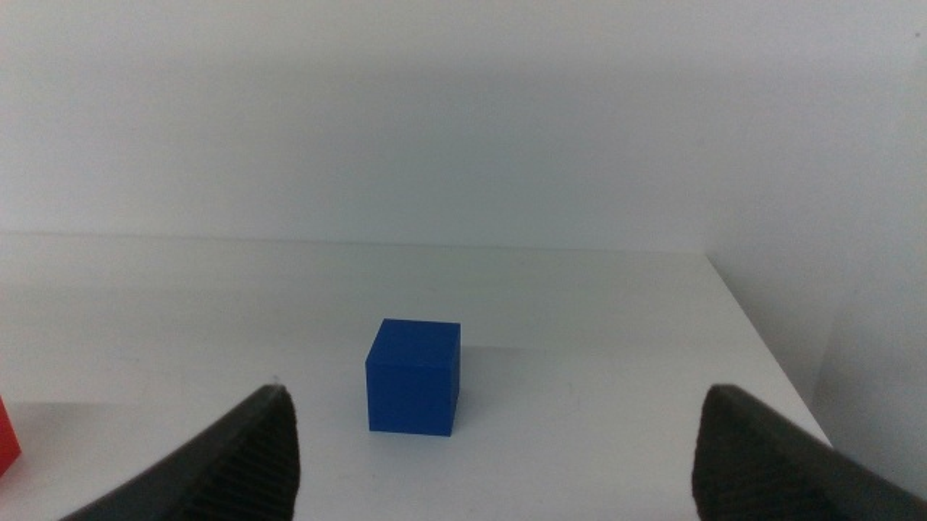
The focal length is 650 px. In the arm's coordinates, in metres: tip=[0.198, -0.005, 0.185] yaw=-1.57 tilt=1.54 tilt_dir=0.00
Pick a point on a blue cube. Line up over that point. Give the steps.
Blue cube: pixel (413, 378)
Spot straight below the gripper: below the image
Offset right in the image ≈ -0.034 m
Offset up in the image ≈ 0.226 m
Image right, in the arm's axes = (cos(yaw), sin(yaw)) = (cos(-1.57), sin(-1.57)) = (0.001, -1.000)
Image up, in the arm's axes = (-sin(yaw), cos(yaw)) = (1.000, 0.001)
Move = offset right × image right + offset up × image up = -0.034 × (0.001, -1.000) + 0.226 × (1.000, 0.001) = (0.226, 0.034) m
New position = tip + move = (0.198, -0.005) + (0.226, 0.034) = (0.424, 0.029) m
Distance to move = √(0.226² + 0.034²) = 0.229 m
Already lined up (within 0.02 m)? 0.229 ≥ 0.02, so no
